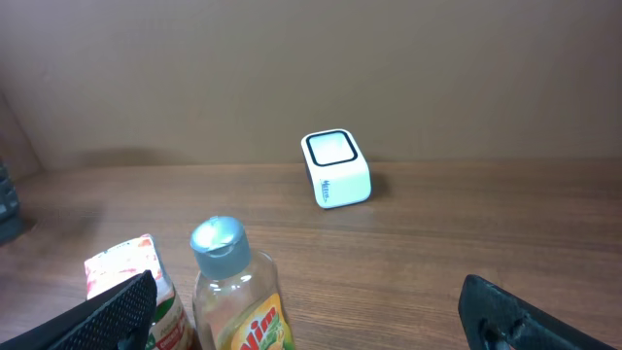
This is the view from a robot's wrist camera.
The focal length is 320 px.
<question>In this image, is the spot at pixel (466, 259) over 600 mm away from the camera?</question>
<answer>no</answer>
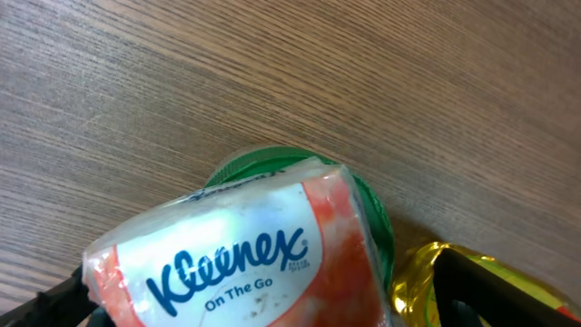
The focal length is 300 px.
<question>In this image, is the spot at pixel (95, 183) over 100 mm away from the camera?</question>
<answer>yes</answer>
